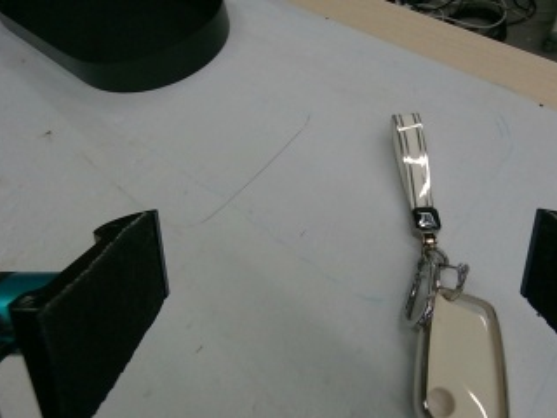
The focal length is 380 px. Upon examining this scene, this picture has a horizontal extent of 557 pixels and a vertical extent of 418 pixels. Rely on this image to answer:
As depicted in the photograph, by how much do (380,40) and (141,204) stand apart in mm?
242

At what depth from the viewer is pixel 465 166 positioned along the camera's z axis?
24.7 centimetres

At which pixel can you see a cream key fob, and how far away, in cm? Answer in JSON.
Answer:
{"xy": [462, 350], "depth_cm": 17.7}

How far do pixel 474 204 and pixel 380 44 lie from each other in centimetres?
17.4

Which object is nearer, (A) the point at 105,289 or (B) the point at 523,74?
(A) the point at 105,289

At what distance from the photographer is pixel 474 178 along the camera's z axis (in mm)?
241

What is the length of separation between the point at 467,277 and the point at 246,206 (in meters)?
0.141

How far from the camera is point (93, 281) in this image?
68 millimetres

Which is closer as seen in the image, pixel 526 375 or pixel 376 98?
pixel 526 375

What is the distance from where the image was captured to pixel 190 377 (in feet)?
0.657

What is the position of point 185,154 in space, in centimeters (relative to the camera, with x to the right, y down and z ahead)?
(-6.8, -4.0, 28.3)

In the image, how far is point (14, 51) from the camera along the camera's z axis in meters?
0.383

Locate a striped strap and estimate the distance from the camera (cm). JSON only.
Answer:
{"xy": [411, 162], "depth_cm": 23.6}

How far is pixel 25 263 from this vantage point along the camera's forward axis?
9.80 inches

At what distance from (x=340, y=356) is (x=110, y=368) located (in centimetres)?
14.7

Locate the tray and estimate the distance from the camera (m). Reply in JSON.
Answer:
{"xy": [120, 47], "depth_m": 0.359}

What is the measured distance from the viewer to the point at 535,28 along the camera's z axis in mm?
1266

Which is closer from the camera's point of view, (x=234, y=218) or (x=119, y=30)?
(x=234, y=218)

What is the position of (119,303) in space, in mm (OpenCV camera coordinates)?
(-31, 18, 75)

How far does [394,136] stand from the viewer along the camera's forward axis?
0.828 ft
